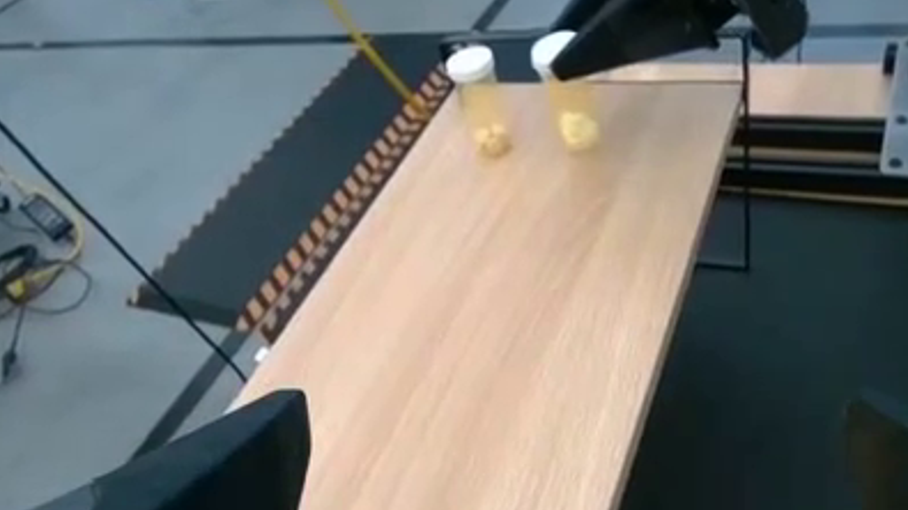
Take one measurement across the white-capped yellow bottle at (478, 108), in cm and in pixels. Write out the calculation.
Actual size: about 6.6 cm
Edge pixels: (466, 47), (489, 157)
Size in pixels = sqrt((489 - 466)^2 + (157 - 47)^2) = 112 px
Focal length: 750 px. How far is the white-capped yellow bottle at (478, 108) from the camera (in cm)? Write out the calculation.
Distance = focal length * actual size / size in pixels = 750 * 6.6 / 112 = 44.2 cm
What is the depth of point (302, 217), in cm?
224.7
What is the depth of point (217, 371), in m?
1.895
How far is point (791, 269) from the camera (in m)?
0.530
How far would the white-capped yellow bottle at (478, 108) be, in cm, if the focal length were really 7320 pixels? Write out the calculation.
Distance = focal length * actual size / size in pixels = 7320 * 6.6 / 112 = 431.4 cm
